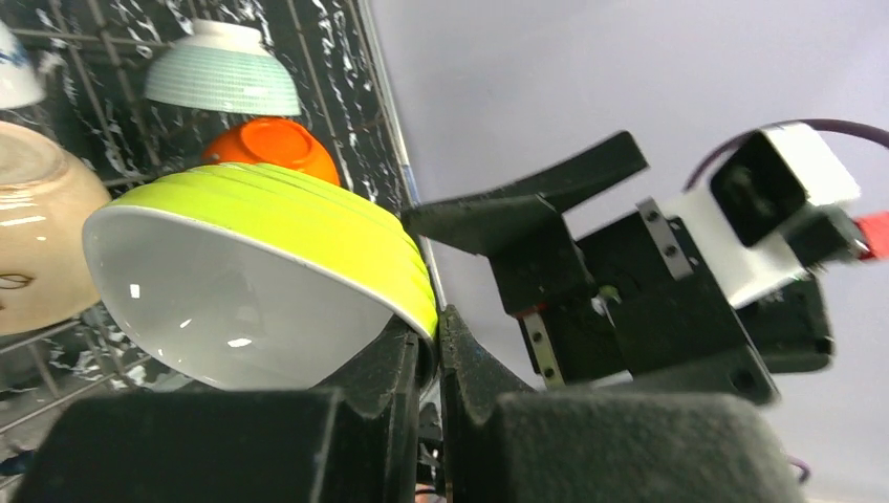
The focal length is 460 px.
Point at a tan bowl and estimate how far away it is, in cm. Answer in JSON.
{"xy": [53, 191], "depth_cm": 21.2}
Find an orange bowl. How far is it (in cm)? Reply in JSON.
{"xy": [269, 140], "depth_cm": 33.4}
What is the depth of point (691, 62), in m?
0.60
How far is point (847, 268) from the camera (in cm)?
57.8
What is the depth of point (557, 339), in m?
0.24
